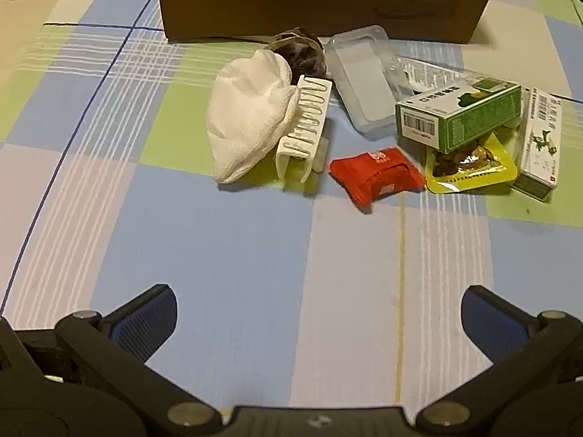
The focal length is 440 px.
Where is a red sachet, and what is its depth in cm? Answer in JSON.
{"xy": [368, 177], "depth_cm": 32.9}
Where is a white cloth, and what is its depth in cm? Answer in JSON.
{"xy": [254, 98], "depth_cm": 31.6}
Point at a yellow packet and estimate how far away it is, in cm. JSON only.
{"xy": [478, 164], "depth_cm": 35.4}
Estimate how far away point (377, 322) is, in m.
0.290
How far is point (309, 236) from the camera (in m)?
0.321
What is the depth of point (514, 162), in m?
0.375
